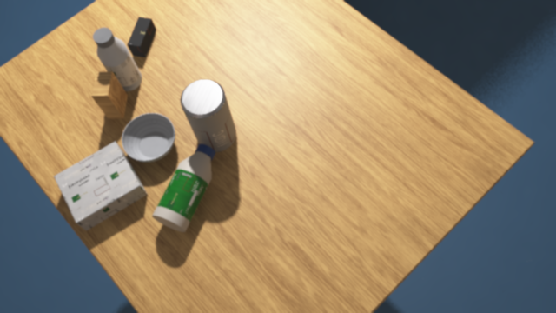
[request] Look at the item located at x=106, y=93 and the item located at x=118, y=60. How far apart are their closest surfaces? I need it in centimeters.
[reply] 0.9
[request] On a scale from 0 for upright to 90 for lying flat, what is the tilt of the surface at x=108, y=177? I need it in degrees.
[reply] 90
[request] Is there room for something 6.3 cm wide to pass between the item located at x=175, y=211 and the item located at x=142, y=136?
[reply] no
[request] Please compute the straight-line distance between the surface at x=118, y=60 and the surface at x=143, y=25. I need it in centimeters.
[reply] 12.4
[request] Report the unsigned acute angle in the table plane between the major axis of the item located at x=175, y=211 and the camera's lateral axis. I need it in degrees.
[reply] 68
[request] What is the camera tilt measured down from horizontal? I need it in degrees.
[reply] 65
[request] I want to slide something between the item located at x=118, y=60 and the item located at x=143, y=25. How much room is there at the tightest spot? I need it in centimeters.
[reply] 2.7
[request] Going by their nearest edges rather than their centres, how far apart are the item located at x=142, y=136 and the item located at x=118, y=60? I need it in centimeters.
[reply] 7.7
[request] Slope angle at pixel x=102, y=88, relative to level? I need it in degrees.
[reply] 0
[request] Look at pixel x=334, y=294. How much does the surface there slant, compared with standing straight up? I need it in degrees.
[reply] 90
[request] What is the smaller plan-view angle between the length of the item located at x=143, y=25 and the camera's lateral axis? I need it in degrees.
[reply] 77
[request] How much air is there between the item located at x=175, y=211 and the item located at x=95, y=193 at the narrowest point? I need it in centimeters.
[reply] 3.7
